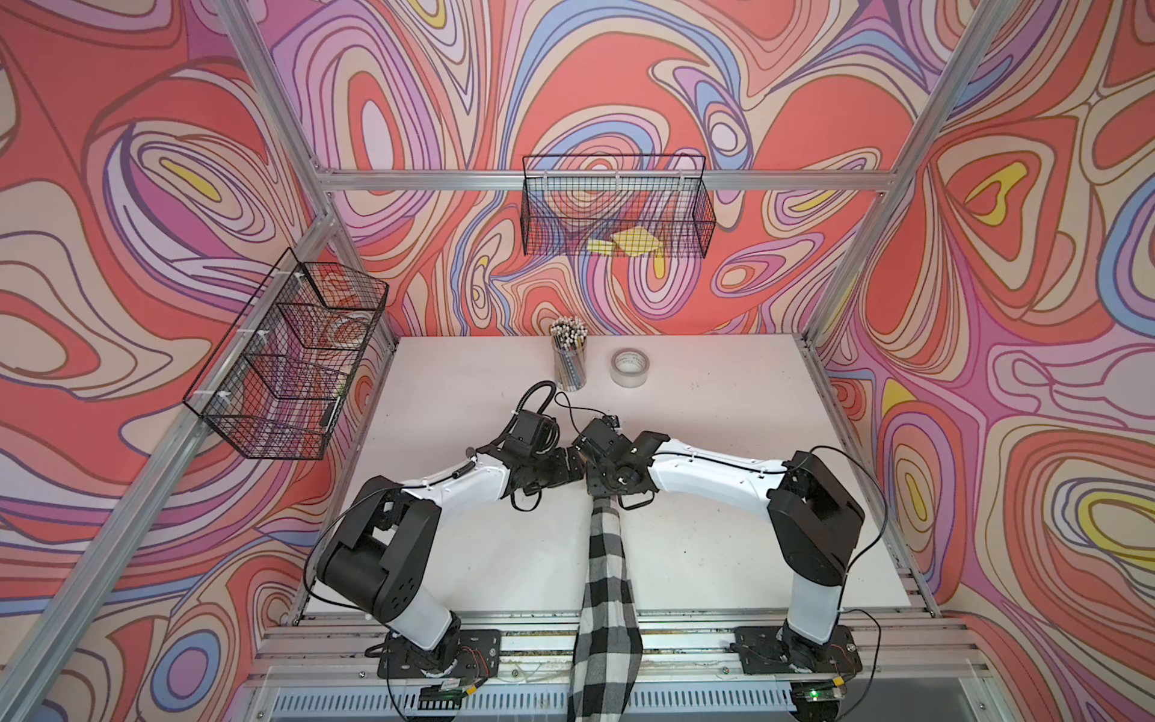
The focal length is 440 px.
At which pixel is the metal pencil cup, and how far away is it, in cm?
(568, 333), 98.5 cm
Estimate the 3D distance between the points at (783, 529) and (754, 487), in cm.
5.3
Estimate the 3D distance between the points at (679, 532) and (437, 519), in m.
0.56
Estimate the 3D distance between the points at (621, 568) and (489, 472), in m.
0.34
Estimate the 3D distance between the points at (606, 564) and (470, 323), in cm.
74.4
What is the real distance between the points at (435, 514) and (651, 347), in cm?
87.3
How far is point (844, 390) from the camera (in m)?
1.13
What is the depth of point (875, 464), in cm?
102.1
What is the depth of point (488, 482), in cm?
60.8
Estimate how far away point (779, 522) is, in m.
0.47
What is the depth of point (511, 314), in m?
1.22
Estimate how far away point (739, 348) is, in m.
1.22
